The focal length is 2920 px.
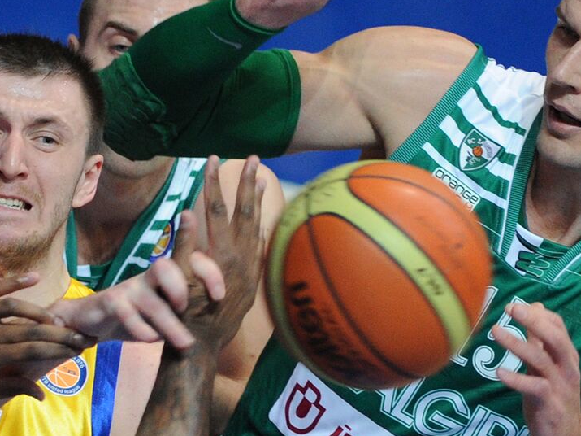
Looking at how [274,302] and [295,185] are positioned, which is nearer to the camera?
[274,302]

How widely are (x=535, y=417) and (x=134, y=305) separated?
0.80 meters

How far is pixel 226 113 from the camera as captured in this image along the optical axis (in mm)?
7307

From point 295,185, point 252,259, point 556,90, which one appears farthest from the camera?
point 295,185

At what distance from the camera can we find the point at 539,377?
17.4 ft

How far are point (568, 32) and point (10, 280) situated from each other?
1911mm

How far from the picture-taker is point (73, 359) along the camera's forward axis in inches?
271

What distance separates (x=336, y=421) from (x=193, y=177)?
2703 millimetres

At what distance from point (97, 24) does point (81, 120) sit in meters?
2.76

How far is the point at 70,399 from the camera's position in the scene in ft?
22.2

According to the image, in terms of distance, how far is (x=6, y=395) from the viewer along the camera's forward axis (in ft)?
17.9

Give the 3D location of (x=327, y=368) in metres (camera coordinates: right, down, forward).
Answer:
(0.07, 0.30, 5.85)

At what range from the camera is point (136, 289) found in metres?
5.10

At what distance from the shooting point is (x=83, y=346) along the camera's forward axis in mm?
5264

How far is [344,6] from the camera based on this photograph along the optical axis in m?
19.1

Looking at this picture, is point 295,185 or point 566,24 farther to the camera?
point 295,185

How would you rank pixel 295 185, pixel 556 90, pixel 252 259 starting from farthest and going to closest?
pixel 295 185 → pixel 556 90 → pixel 252 259

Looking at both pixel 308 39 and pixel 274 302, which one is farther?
pixel 308 39

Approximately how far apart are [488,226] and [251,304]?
4.76 feet

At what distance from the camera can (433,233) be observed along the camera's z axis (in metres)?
5.82

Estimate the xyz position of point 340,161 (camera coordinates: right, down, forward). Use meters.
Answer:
(0.28, -0.32, 16.48)

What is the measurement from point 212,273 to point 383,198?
2.80ft

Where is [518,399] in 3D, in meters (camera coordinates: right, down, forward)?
(0.53, 0.42, 6.83)
